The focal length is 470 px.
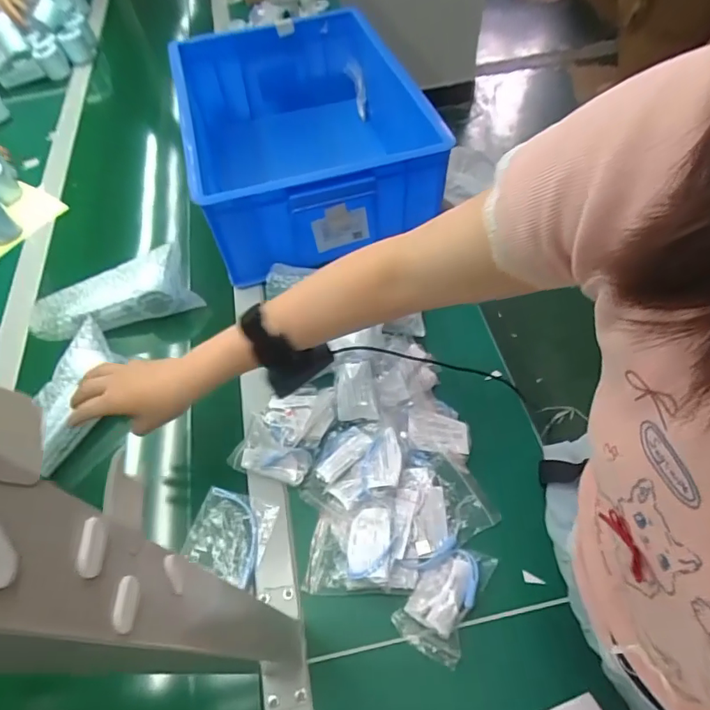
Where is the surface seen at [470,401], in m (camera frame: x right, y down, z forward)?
(0.149, 0.060, 0.610)

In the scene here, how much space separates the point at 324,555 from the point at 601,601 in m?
0.264

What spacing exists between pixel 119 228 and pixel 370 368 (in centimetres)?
121.9

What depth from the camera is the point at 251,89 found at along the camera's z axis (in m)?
0.884

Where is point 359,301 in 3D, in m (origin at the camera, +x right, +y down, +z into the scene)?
(0.004, -0.044, 0.386)

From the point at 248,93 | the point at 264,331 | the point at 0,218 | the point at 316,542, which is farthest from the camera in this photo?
the point at 248,93

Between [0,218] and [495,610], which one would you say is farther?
[0,218]

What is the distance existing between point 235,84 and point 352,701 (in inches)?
36.73

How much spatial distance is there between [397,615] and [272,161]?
94.7cm

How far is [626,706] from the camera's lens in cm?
39.9

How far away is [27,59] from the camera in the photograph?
101.2 cm

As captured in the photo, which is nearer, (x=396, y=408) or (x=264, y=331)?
(x=264, y=331)

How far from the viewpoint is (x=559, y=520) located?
455mm

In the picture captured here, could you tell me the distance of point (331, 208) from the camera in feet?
2.081

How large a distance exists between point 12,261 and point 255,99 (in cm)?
52.4

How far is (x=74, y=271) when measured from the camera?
1380mm

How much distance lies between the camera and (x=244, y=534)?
510mm

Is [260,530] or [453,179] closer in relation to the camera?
[260,530]

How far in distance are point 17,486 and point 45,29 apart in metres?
1.352

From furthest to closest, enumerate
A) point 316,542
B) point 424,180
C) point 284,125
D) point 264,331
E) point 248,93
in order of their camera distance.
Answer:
point 284,125, point 248,93, point 424,180, point 316,542, point 264,331

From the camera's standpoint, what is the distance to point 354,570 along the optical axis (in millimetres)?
448

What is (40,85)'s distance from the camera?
41.87 inches

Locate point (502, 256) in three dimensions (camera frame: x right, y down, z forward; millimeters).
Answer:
(82, -55, 264)
